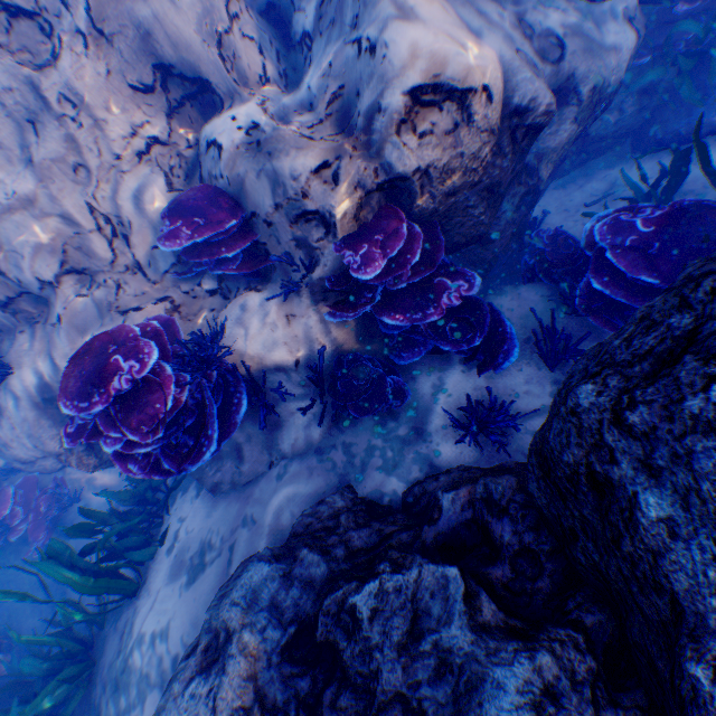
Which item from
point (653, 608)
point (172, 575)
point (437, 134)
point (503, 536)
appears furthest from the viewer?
point (172, 575)

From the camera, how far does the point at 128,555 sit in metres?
4.51

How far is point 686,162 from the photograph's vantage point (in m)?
3.92

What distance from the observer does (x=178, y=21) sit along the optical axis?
3.76 m

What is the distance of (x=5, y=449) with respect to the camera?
6.11m

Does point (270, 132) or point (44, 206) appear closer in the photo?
point (270, 132)

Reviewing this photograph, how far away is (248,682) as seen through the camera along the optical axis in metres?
2.31

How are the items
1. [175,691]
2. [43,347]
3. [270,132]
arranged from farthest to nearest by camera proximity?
[43,347]
[270,132]
[175,691]

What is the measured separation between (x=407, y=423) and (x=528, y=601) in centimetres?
167

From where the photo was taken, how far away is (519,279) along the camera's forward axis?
4.90 metres

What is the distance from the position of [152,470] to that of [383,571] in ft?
7.80

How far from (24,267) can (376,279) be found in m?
4.15

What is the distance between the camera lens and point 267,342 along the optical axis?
12.4ft

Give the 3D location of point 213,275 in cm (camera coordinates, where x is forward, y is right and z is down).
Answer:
(431, -175, -99)

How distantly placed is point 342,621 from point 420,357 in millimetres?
2609

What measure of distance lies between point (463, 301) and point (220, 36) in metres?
4.02

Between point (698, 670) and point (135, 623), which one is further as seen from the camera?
point (135, 623)

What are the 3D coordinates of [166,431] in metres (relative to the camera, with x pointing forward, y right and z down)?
(3.21, -1.72, 0.66)

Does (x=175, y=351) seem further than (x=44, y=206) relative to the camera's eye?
No

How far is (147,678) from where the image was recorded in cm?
329

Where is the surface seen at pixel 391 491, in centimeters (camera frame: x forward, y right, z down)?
(302, 28, 113)

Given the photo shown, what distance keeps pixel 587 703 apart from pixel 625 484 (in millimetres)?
1054

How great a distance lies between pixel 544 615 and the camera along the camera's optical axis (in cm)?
202
